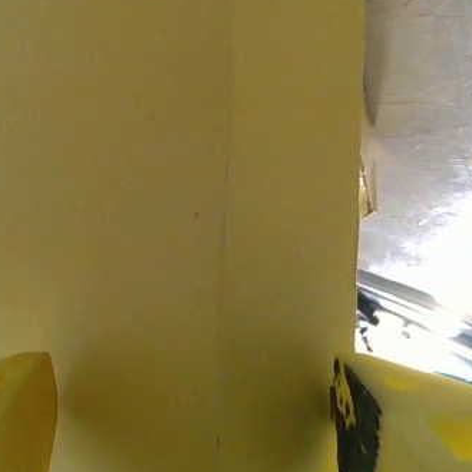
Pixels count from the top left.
[INFO] lateral gap from the fingertips to the box near (19, 109): 3.1 centimetres left
[INFO] fingers-to-box near (19, 109) vertical offset, gripper frame: 3.8 centimetres up
[INFO] approach-axis distance from fingertips to the box near (19, 109): 2.6 centimetres
